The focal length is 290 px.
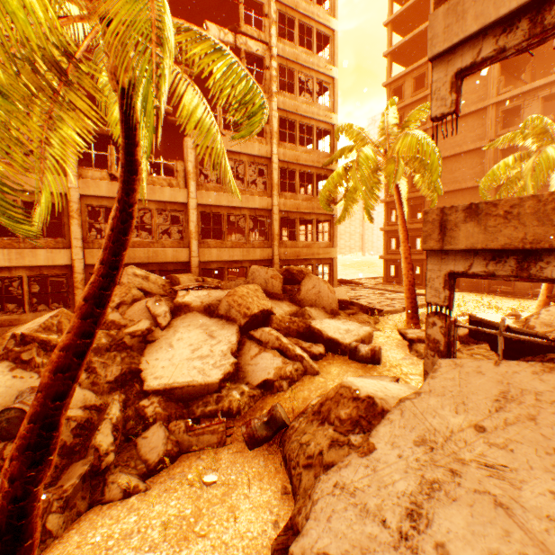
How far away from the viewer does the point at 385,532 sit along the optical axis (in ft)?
6.92

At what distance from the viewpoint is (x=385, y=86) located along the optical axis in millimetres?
31052

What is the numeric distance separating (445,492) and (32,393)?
22.4 feet

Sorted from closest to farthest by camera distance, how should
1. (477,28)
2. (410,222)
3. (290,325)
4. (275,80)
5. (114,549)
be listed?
(114,549), (477,28), (290,325), (275,80), (410,222)

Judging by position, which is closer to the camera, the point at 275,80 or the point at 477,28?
the point at 477,28

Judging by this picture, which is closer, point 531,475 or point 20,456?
point 531,475

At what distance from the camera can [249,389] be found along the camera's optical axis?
7355mm

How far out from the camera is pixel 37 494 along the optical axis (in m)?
2.46

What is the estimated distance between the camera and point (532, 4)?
352cm

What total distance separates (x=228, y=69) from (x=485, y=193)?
18495 millimetres

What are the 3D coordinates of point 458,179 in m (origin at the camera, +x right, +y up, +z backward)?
(16.08, 8.74, -25.59)

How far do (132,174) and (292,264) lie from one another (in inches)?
601

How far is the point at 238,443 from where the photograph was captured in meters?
6.11

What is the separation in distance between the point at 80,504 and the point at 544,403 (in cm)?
639

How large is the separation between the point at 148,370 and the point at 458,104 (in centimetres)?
862

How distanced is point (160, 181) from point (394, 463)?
14.7 meters

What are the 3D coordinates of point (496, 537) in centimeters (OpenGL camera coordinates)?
(145, -172, -193)

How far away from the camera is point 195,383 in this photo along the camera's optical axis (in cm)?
705

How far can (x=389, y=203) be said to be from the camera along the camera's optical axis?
31.7 meters

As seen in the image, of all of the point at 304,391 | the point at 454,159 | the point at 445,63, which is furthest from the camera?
the point at 454,159

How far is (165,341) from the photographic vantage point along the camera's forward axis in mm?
8929

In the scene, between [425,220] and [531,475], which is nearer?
[531,475]

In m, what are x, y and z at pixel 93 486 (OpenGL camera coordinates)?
(-3.11, -3.54, -4.91)
